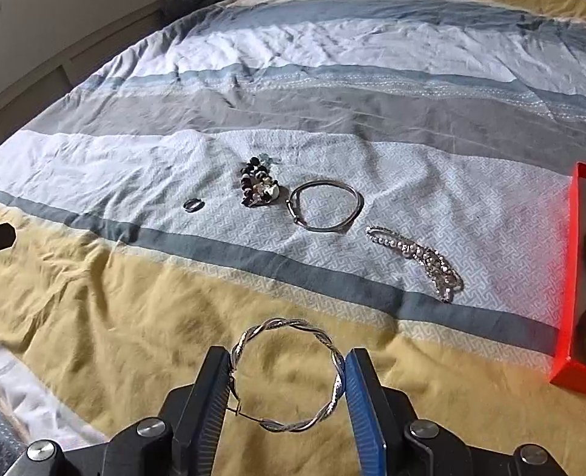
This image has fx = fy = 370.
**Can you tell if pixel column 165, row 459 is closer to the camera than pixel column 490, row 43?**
yes

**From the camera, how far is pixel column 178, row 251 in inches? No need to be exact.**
about 13 inches

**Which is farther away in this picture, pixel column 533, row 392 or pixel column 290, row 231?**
pixel column 290, row 231

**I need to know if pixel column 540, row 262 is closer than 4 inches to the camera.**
no

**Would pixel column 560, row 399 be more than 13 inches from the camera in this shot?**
no

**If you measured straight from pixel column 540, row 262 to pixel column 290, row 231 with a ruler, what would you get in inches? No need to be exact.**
about 9 inches

